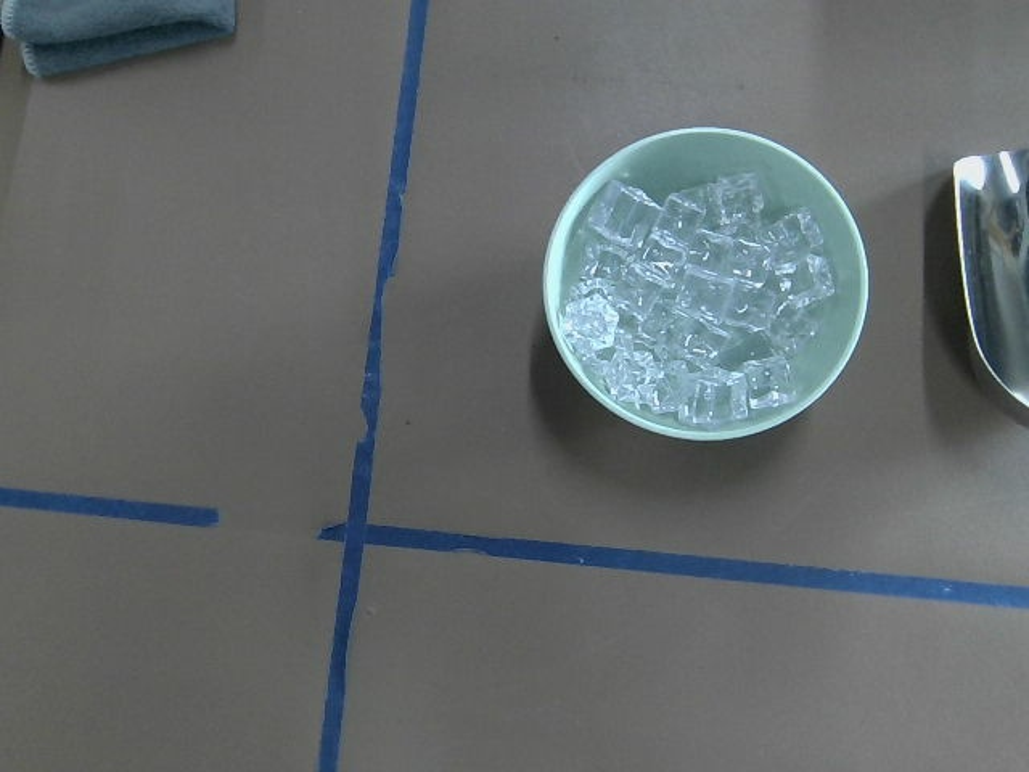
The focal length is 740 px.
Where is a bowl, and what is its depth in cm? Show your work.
Pixel: (669, 161)
Edges: (544, 283), (867, 283)
Span in the image = 867 - 544 = 323 px
True span ≈ 13.7 cm
Distance = focal length · true span / span in the image = 740 · 13.7 / 323 = 31.4 cm
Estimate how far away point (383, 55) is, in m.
0.40
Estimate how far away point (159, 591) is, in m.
0.38
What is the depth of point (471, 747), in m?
0.36
